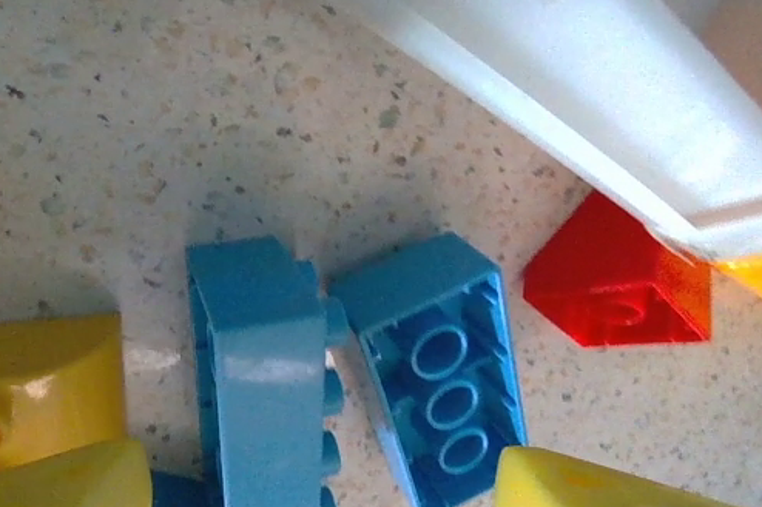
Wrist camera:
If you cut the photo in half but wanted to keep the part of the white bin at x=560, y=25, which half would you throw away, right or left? left
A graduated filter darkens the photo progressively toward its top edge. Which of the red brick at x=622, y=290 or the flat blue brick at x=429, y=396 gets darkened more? the red brick
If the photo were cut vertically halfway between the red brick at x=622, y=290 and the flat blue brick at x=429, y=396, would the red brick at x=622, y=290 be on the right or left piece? right
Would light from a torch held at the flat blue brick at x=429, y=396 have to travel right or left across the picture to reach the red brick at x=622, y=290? right
